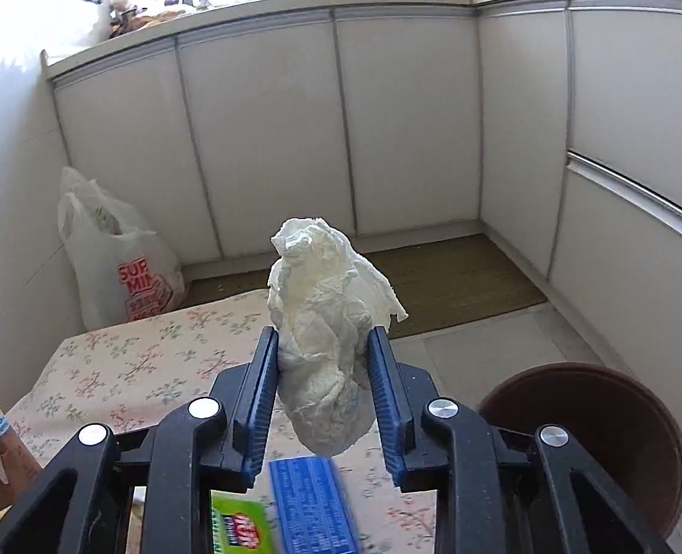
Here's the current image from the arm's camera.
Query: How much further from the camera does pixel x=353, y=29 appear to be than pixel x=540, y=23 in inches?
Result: By about 8.8 in.
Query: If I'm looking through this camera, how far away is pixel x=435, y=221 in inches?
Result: It's 44.0 in away.
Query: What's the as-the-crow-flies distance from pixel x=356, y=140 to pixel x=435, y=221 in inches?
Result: Somewhere around 14.2 in.
